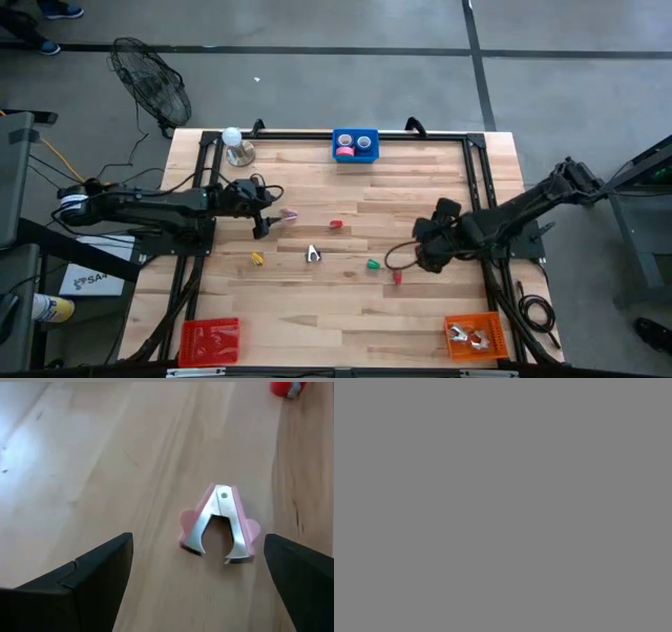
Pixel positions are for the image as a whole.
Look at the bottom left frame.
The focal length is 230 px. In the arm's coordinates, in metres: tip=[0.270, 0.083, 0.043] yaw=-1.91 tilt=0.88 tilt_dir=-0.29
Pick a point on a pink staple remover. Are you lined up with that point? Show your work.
Pink staple remover: pixel (224, 503)
Spot straight below the gripper: (199, 571)
Error right in the picture ≈ 0.018 m
Error up in the picture ≈ 0.039 m
Picture right, in the arm's axes = (cos(yaw), sin(yaw)) = (cos(-1.91), sin(-1.91)) = (-0.333, -0.943)
Picture up, in the arm's axes = (-sin(yaw), cos(yaw)) = (0.943, -0.333)
Move = error right × picture right + error up × picture up = 0.018 × (-0.333, -0.943) + 0.039 × (0.943, -0.333) = (0.031, -0.030) m
New position = tip + move = (0.270, 0.083) + (0.031, -0.030) = (0.301, 0.053) m
Distance to move = √(0.031² + (-0.030)²) = 0.043 m
Lined up (within 0.02 m)? 0.043 ≥ 0.02, so no
